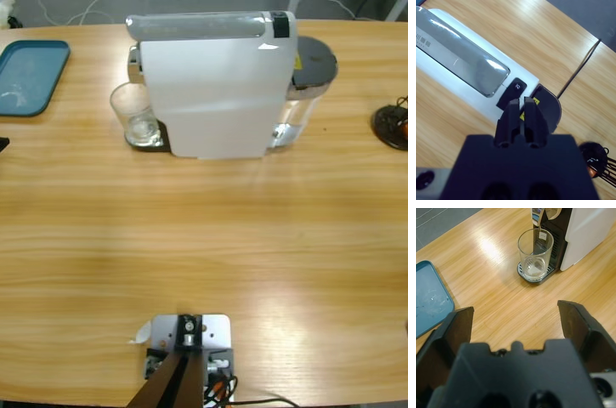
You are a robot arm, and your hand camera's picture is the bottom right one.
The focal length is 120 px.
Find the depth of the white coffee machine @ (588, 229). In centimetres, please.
26 cm
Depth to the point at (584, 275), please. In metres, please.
0.34 m
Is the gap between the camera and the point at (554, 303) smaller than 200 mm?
No
